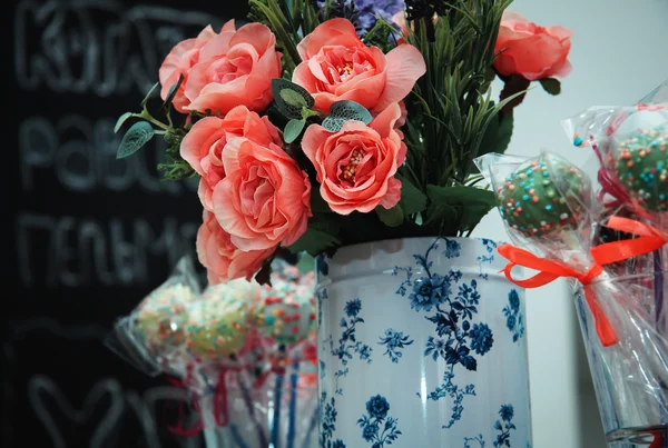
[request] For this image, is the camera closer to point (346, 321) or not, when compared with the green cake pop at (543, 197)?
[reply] No.
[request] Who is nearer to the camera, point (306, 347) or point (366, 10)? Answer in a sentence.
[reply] That would be point (366, 10).
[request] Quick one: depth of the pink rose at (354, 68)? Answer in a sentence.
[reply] Its depth is about 0.649 meters.
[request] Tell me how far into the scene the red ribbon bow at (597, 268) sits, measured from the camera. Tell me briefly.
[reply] 0.576 meters from the camera.
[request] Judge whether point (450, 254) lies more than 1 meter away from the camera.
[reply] No.
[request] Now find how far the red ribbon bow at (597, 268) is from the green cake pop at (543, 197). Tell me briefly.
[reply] 0.042 meters or so.
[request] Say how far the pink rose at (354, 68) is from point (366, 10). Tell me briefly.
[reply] ~0.094 meters
